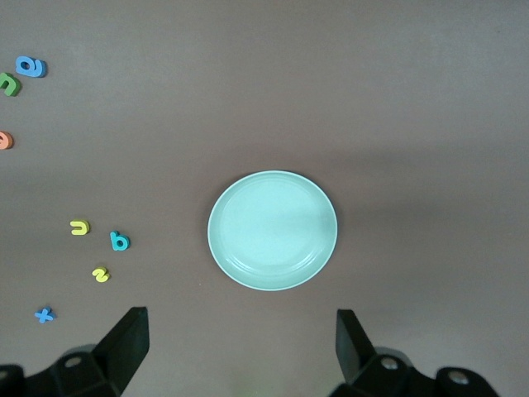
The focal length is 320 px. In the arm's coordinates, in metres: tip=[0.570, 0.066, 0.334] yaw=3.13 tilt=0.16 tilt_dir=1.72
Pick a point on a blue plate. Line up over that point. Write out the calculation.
Blue plate: at (273, 227)
Where the gripper would land: (251, 181)
Error right in the picture ≈ 0.033 m
Error up in the picture ≈ -0.079 m
Picture right, in the arm's axes = (cos(yaw), sin(yaw)) = (cos(3.13), sin(3.13)) = (-1.000, 0.012)
Picture up, in the arm's axes = (-sin(yaw), cos(yaw)) = (-0.012, -1.000)
Move = error right × picture right + error up × picture up = 0.033 × (-1.000, 0.012) + (-0.079) × (-0.012, -1.000) = (-0.032, 0.079) m
Target = tip + move = (0.570, 0.066) + (-0.032, 0.079) = (0.538, 0.145) m
Length of the move = √((-0.032)² + 0.079²) = 0.085 m
Already lined up (within 0.02 m)? 0.085 ≥ 0.02, so no
